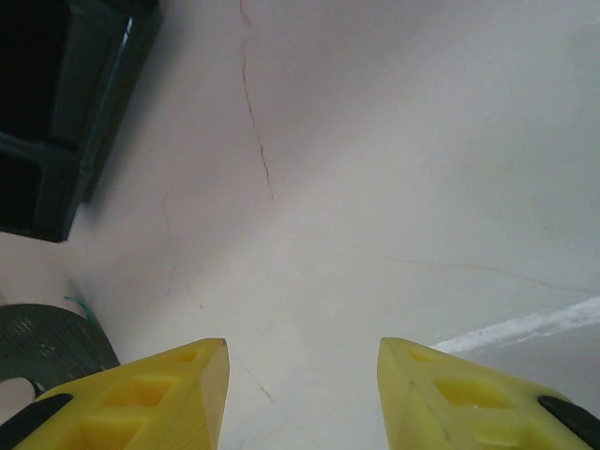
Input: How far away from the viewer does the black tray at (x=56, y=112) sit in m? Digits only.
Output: 0.203
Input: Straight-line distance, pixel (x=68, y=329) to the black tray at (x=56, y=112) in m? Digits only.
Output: 0.291
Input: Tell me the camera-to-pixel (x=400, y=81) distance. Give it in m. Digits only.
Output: 0.129
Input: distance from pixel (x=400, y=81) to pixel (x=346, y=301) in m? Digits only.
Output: 0.102
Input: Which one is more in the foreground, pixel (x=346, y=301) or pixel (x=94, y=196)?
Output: pixel (x=346, y=301)
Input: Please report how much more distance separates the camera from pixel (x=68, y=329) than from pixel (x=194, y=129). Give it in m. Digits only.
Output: 0.196
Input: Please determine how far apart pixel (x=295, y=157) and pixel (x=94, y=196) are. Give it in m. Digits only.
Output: 0.228
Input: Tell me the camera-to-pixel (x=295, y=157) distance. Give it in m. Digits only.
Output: 0.169
